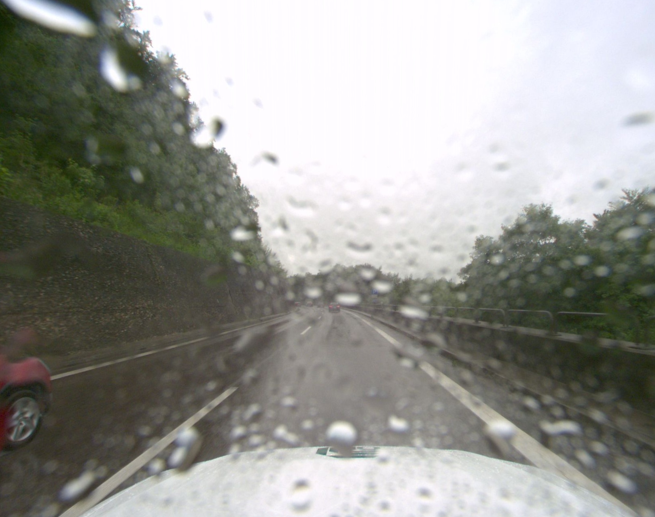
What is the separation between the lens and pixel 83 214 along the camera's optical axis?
1618cm

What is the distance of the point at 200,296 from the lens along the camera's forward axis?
22298 millimetres

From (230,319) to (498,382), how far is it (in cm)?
2217

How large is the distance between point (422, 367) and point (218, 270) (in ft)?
70.9

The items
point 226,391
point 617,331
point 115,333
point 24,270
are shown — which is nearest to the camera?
point 226,391

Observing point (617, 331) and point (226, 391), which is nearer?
point (226, 391)

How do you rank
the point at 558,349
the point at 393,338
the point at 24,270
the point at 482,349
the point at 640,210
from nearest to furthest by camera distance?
the point at 558,349, the point at 482,349, the point at 24,270, the point at 393,338, the point at 640,210

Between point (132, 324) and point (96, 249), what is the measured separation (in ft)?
9.24

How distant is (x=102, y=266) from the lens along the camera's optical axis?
536 inches

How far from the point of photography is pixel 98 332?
1221cm

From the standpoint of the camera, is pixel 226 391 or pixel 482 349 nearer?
pixel 226 391

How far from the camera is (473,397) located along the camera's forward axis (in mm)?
5852

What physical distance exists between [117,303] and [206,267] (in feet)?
38.9

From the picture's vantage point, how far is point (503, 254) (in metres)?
30.4

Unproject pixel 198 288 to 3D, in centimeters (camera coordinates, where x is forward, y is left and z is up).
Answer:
(2213, 721, -177)

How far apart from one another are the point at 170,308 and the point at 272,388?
12.5 meters

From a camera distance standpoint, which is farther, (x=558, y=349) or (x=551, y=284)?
(x=551, y=284)

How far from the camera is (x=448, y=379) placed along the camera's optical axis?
7164 mm

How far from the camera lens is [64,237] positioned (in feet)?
40.1

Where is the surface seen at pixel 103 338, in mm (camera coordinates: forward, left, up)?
(12446, 7042, -2549)

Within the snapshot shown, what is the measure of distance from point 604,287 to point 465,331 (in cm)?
2093

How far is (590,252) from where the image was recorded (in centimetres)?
2597

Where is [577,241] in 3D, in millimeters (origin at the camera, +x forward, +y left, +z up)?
(28686, -18617, 1167)
